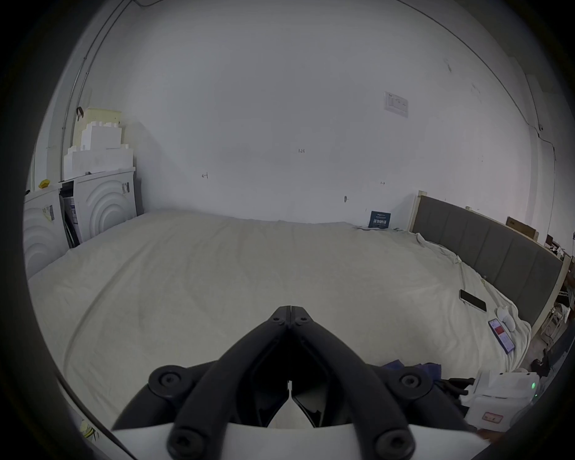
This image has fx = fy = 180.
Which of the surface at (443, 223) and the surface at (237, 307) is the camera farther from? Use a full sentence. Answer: Of the two, the surface at (443, 223) and the surface at (237, 307), the farther is the surface at (443, 223).
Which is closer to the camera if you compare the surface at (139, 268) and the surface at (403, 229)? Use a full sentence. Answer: Between the surface at (139, 268) and the surface at (403, 229), the one more in the foreground is the surface at (139, 268).
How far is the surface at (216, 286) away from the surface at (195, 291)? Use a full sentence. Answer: In the real scene, the surface at (216, 286) and the surface at (195, 291) are separated by 2.4 inches, point to point.
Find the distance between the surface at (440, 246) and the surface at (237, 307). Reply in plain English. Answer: Straight-line distance, the surface at (440, 246) to the surface at (237, 307): 43.7 inches.
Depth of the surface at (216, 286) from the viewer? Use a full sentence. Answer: From the lens, the surface at (216, 286) is about 17.7 inches away.
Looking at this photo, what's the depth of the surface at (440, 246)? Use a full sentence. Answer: The surface at (440, 246) appears at a camera distance of 30.7 inches.
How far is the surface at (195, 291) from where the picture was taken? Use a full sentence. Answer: The estimated depth of the surface at (195, 291) from the camera is 16.4 inches.
